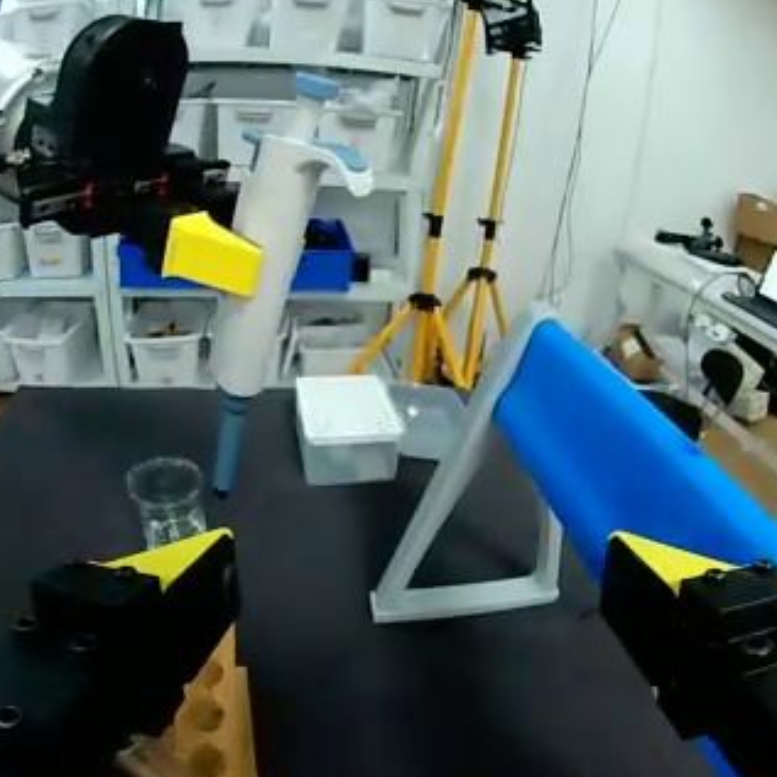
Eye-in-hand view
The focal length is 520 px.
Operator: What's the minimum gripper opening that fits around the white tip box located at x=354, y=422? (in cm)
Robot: 11.2 centimetres
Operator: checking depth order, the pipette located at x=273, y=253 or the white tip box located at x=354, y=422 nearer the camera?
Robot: the pipette
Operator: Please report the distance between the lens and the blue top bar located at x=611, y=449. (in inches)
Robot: 8.3 inches
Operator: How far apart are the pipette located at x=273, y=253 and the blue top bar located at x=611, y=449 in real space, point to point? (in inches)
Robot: 6.4 inches
